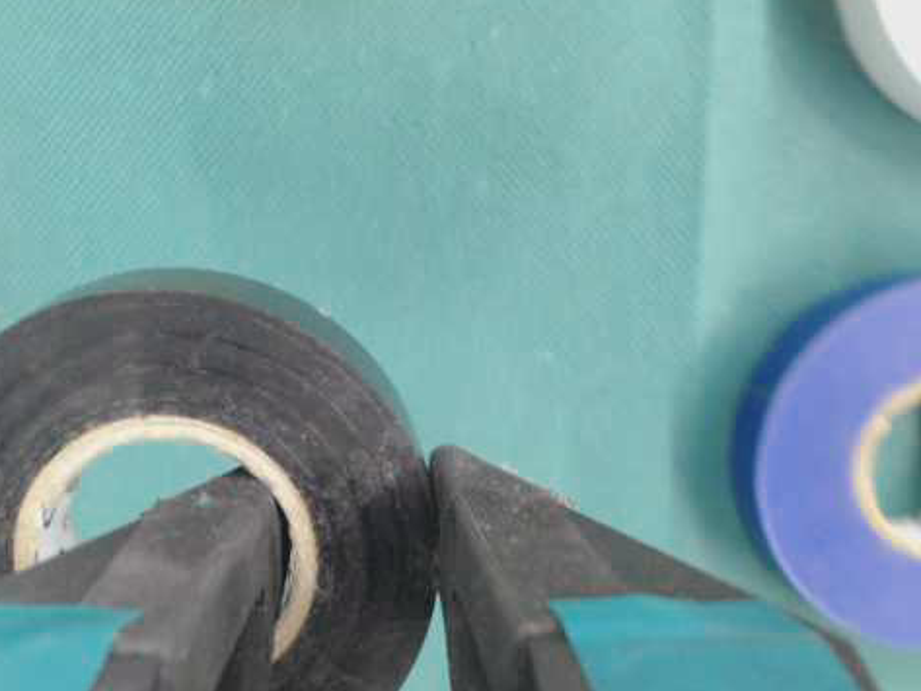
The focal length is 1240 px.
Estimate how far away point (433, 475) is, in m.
0.15
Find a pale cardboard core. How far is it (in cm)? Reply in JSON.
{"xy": [43, 534], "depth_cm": 14.0}
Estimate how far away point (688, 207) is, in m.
0.25
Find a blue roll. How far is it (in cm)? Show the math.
Location: (892, 347)
Endpoints: (858, 290), (858, 629)
Apparent size = 629 − 290 = 339 px
Actual size ≈ 6.7 cm
Distance = focal length × actual size / apparent size = 1240 × 6.7 / 339 = 24.5 cm
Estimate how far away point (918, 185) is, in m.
0.25
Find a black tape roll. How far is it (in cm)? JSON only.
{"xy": [355, 470], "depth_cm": 13.7}
